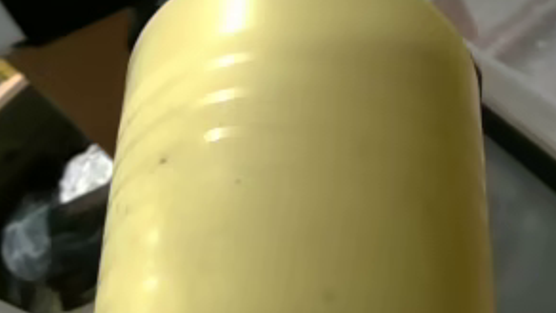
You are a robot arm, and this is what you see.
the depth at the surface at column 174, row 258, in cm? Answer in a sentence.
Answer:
The depth of the surface at column 174, row 258 is 8.3 centimeters.
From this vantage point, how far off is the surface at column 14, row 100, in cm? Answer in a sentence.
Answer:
Along the camera's viewing axis, the surface at column 14, row 100 is 188.4 centimeters out.
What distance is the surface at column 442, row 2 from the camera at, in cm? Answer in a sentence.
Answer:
The depth of the surface at column 442, row 2 is 59.5 centimeters.
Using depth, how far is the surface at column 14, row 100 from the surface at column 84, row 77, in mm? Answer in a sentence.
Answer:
The distance separating the surface at column 14, row 100 and the surface at column 84, row 77 is roughly 1162 millimeters.
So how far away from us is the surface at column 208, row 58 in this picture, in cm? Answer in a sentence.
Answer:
Relative to the camera, the surface at column 208, row 58 sits at a depth of 9.6 centimeters.
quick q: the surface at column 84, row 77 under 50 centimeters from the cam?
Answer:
no
